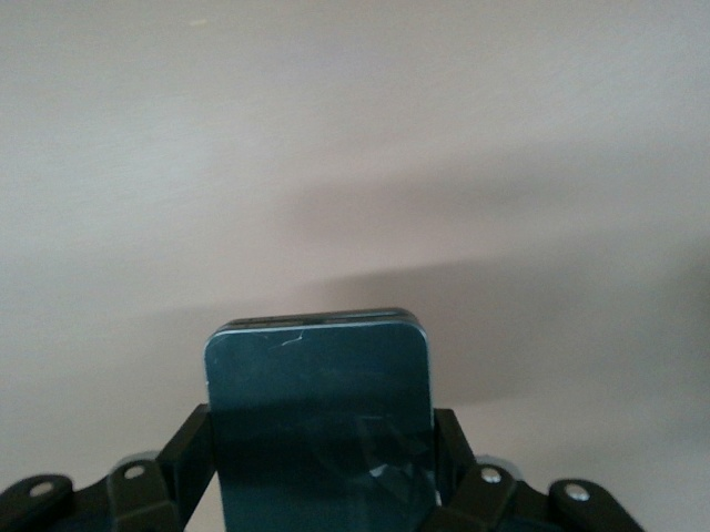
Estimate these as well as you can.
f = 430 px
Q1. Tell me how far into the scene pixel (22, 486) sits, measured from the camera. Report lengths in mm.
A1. The depth is 102 millimetres.

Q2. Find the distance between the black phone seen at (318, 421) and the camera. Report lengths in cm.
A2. Its depth is about 13.9 centimetres.

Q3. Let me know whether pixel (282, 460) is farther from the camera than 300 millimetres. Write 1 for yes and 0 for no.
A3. 0

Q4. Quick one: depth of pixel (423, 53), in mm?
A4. Roughly 219 millimetres.

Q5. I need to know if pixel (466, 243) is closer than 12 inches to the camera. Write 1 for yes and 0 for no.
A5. 1

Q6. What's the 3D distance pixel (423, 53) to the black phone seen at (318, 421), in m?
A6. Approximately 0.184 metres.

